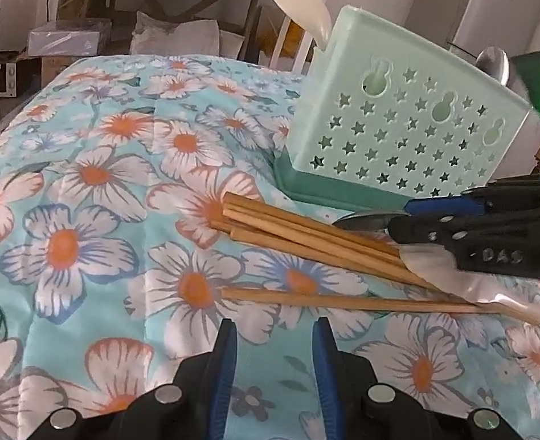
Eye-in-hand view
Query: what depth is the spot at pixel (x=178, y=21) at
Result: 170.2 centimetres.
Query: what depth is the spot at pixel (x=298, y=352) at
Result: 14.4 centimetres.
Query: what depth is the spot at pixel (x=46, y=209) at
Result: 15.4 centimetres.
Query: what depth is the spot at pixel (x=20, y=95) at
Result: 136.7 centimetres.
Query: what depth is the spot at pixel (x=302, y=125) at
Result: 24.1 centimetres.
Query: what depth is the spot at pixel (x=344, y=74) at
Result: 20.7 centimetres.
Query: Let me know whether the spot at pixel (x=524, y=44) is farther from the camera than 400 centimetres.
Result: No.
